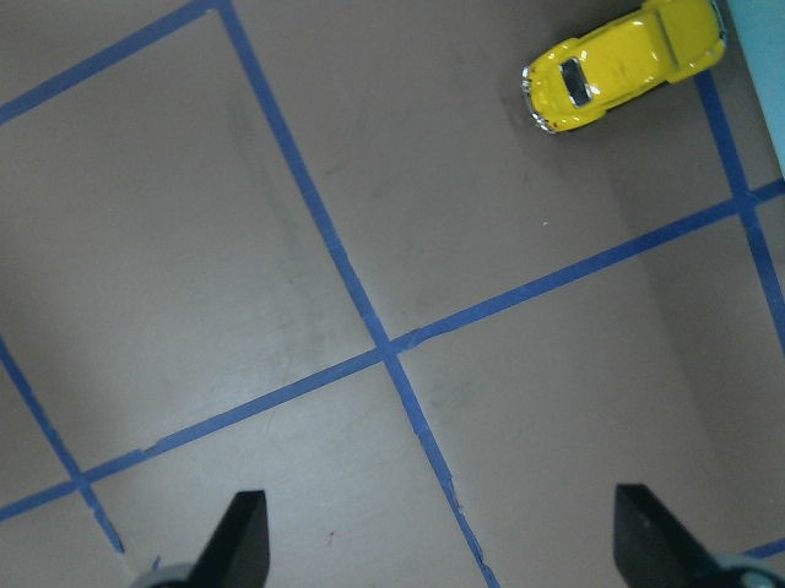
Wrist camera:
**Which direction, up or down in its own view, must the hand go to point right at the yellow beetle car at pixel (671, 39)?**
up

**Where's the yellow beetle car relative to the claw, left or right?**
right

**The yellow beetle car — how far ahead of the fingertips along the approach axis? (in cm) Just the number.**
15

